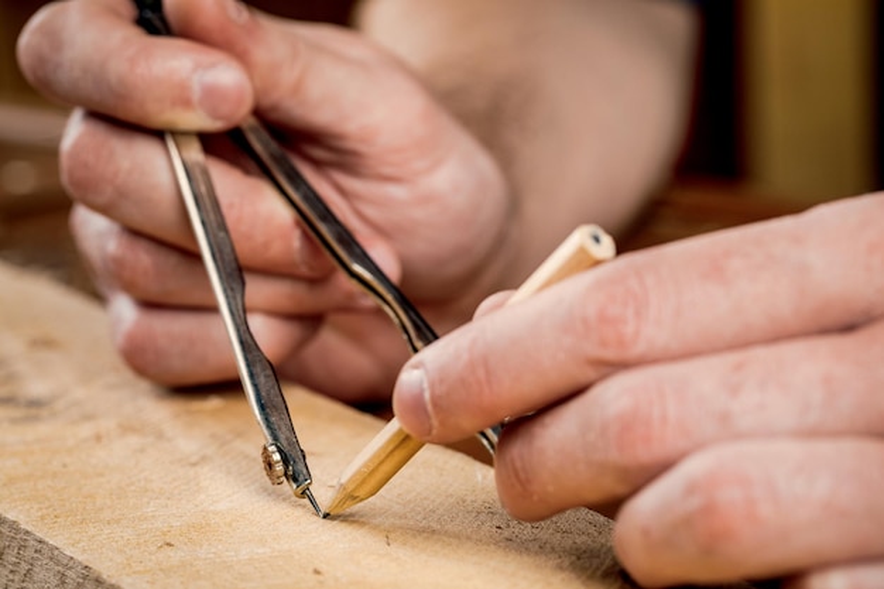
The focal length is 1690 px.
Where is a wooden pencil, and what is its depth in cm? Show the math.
Position in the image: (407, 445)
Endpoints: (328, 513), (599, 228)
Span in pixels = √((599 - 328)² + (513 - 228)²) = 393 px
Actual span ≈ 7.0 cm
Depth = focal length × actual span / span in pixels = 1690 × 7.0 / 393 = 30.1 cm
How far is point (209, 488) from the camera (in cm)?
33.5
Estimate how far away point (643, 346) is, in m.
0.278
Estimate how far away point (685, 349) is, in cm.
27.9
